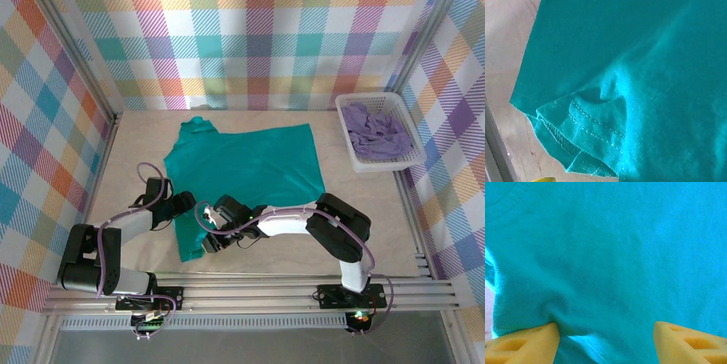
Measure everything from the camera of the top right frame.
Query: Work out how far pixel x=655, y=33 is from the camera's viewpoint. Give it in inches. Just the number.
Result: 4.2
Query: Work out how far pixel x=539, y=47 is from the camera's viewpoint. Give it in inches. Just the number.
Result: 5.8
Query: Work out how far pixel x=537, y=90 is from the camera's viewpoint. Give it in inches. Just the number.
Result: 5.8
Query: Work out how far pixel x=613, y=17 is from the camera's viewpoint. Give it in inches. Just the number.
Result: 4.8
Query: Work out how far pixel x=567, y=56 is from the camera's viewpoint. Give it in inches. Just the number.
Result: 5.4
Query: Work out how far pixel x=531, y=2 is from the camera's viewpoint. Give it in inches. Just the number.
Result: 6.4
